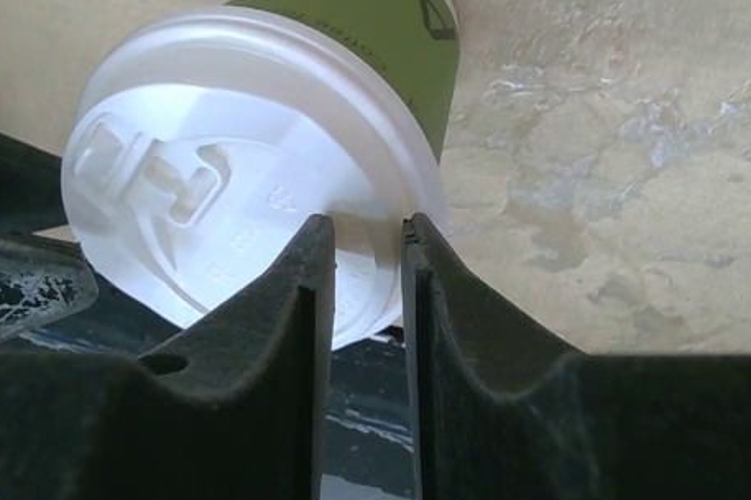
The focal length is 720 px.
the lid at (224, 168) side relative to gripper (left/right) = left
